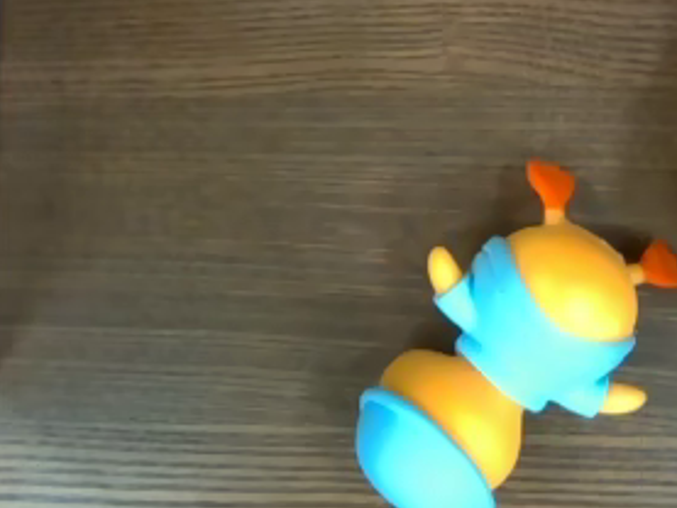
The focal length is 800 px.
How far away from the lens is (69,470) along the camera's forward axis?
29.6cm

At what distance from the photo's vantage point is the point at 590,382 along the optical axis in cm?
23.4

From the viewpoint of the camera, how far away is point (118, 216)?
0.953 ft

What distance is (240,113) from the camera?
0.28 meters

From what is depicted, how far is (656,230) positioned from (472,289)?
0.07m

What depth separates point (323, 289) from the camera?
0.28m

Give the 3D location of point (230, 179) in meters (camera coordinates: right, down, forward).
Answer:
(-0.038, -0.026, 0.284)

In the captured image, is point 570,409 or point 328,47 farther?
point 328,47

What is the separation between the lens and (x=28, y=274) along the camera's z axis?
0.971 ft

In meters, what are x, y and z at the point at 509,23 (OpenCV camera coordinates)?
(0.058, -0.077, 0.270)

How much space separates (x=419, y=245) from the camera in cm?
27.6

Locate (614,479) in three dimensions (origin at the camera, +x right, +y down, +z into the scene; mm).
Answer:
(96, 79, 269)

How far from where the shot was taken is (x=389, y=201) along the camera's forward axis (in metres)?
0.28

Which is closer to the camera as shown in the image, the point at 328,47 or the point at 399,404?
the point at 399,404

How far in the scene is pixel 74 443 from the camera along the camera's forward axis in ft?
0.97

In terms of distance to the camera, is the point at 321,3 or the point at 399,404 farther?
the point at 321,3

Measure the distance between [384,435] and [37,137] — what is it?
0.548 feet

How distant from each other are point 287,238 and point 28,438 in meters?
0.12

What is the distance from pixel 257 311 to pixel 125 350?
0.170 feet

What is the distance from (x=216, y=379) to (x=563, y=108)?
154mm

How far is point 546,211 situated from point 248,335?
0.11 m
